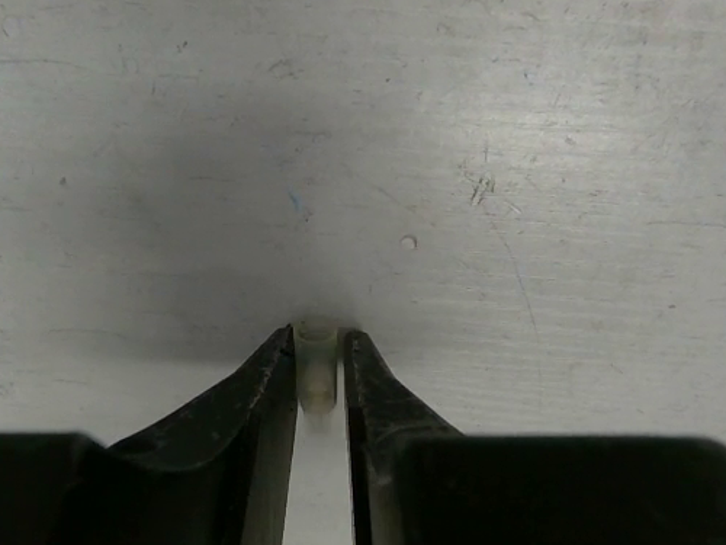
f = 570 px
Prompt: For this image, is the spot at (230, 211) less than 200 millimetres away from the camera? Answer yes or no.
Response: yes

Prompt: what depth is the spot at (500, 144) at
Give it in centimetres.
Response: around 12.2 centimetres

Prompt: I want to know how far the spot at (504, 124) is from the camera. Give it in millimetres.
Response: around 120 millimetres

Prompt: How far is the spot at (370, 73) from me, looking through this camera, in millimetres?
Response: around 114 millimetres

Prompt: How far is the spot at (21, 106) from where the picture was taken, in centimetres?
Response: around 11.7 centimetres

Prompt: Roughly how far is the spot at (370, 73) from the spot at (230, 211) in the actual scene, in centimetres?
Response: around 4.4 centimetres

